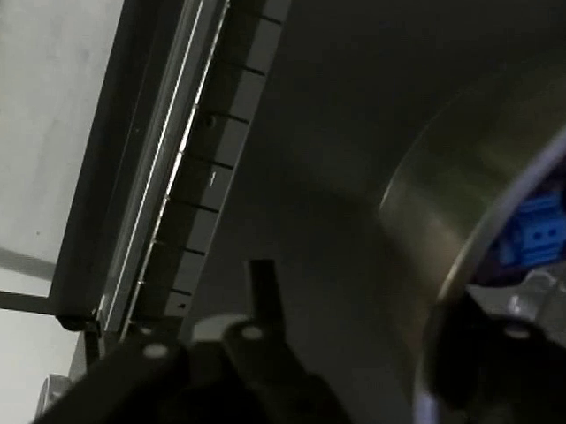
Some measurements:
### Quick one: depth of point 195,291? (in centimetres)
21.5

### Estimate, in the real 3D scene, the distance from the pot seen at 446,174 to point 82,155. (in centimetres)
27.9

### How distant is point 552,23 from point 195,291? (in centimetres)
13.8

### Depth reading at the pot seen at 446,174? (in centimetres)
17.5

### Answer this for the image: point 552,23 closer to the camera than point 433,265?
No

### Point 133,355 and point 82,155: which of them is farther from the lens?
point 82,155

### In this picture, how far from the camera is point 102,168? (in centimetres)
37.1

